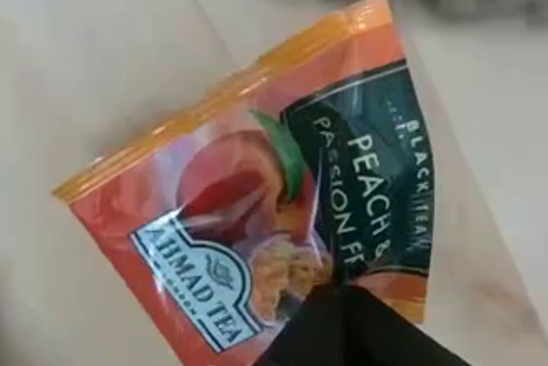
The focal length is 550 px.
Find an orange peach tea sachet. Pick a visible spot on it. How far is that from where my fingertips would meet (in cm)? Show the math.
Where the fingertips would meet: pixel (341, 305), depth ≈ 10.9 cm
Orange peach tea sachet: pixel (264, 201), depth ≈ 10.7 cm
Forward = object depth − fingertip depth = 10.7 − 10.9 = -0.2 cm
Right of the fingertips ≈ -1.5 cm
Down from the fingertips ≈ -2.1 cm
Distance = √(forward² + right² + down²) = √((-0.2)² + (-1.5)² + (-2.1)²) = 2.6 cm
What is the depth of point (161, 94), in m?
0.145
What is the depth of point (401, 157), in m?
0.103
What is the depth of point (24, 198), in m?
0.149
